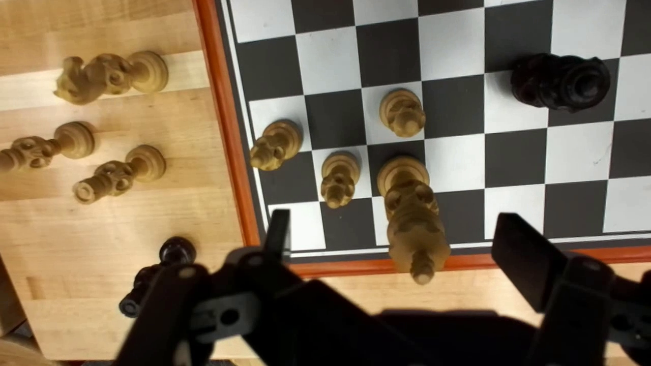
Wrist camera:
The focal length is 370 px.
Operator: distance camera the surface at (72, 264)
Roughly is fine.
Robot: About 0.35 m from the camera.
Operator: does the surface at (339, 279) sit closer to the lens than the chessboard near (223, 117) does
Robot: Nope.
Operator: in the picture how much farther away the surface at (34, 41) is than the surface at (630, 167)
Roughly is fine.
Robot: It's 0.04 m deeper.
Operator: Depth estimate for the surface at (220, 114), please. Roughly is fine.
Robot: Looks like 0.28 m.
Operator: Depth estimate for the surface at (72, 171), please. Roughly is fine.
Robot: It's 0.32 m away.
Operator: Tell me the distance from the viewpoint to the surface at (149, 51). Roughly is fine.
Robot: The surface at (149, 51) sits about 0.28 m away.
